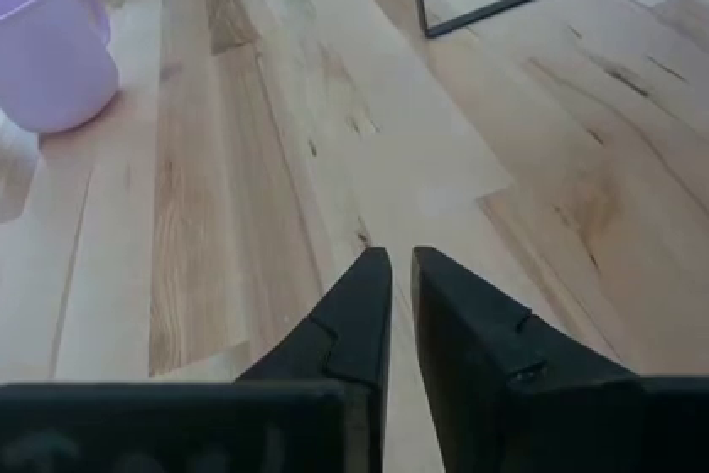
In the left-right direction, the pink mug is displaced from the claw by 21.3 centimetres left.
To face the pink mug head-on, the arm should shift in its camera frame up.
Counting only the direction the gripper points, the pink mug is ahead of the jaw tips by 25.6 centimetres.
